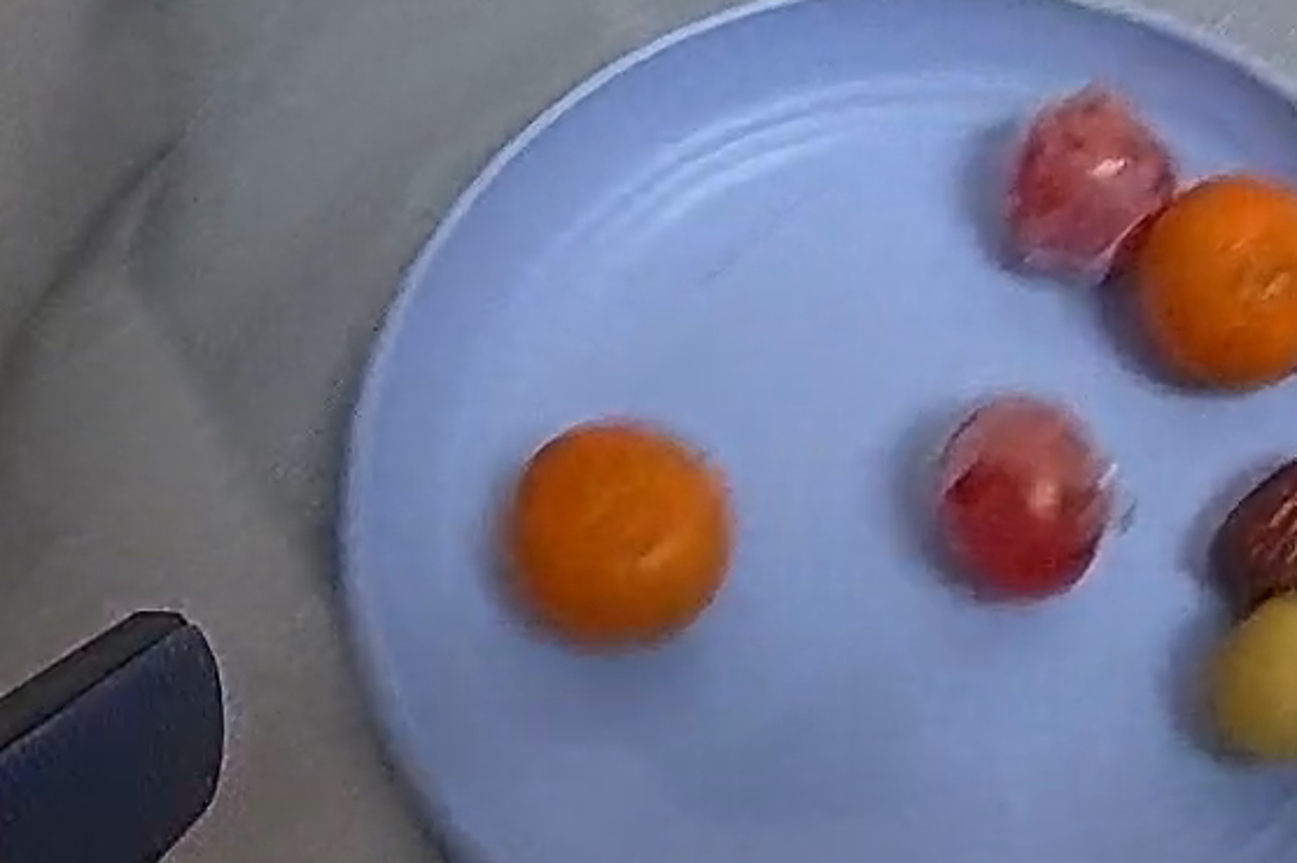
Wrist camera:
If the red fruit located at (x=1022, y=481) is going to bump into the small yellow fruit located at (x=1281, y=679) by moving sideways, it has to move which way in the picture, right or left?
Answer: right
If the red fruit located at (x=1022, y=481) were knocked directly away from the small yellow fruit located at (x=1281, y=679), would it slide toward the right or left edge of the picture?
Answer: left
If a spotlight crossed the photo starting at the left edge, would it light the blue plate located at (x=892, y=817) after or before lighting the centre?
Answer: after
